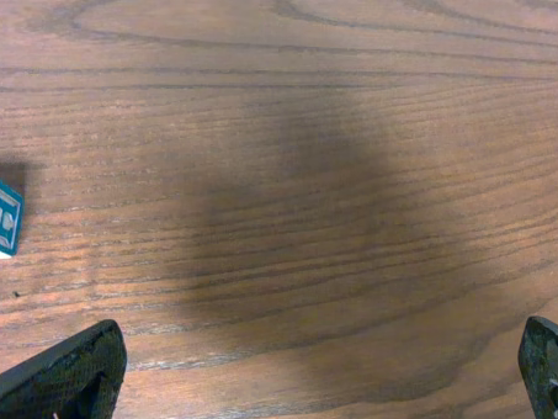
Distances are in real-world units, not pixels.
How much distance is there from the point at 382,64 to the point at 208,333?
19.5 cm

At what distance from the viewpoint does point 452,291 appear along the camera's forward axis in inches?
8.30

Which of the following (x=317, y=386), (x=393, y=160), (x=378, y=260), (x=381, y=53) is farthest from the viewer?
(x=381, y=53)

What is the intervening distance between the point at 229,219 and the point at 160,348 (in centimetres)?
6.9

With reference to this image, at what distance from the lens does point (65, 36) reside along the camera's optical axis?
9.47 inches

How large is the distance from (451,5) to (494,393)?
260mm

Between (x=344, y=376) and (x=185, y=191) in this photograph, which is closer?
(x=344, y=376)

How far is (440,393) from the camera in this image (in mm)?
193

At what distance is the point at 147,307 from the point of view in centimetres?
19.6

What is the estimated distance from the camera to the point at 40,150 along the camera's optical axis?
0.710ft

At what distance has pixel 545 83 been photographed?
0.874 feet

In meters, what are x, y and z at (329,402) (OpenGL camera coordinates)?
(0.024, -0.092, -0.188)

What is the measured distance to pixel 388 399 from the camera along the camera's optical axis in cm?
19.0

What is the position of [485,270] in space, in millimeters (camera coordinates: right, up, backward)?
(117, -35, -217)

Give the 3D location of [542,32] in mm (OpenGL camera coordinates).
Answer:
(199, 134, -283)

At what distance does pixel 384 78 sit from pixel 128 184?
16.7 cm

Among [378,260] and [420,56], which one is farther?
[420,56]

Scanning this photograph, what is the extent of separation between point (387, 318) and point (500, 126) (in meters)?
0.151

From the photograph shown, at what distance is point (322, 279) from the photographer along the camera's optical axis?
0.679 ft

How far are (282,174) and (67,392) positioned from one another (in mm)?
161

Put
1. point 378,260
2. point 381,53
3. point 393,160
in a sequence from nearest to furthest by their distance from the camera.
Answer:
point 378,260 → point 393,160 → point 381,53

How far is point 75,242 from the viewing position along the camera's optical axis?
203 millimetres

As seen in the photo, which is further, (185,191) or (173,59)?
(173,59)
